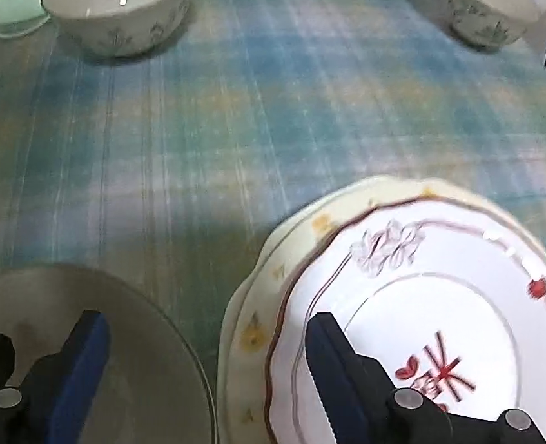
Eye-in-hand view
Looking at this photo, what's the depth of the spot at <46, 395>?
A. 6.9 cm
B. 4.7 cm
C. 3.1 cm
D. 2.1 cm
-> A
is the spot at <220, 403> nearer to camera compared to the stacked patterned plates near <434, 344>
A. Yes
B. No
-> A
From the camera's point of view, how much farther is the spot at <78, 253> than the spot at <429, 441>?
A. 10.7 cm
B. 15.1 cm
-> B
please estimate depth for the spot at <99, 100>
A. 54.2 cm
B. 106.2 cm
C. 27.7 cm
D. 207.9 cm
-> C
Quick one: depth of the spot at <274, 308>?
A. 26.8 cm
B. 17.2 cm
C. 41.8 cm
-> B
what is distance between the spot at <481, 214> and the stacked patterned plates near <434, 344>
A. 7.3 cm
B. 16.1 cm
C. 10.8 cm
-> A
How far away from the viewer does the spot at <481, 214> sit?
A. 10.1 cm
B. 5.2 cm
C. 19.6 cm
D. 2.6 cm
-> C
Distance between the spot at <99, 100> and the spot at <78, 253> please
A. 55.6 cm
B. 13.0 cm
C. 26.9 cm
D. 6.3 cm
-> B
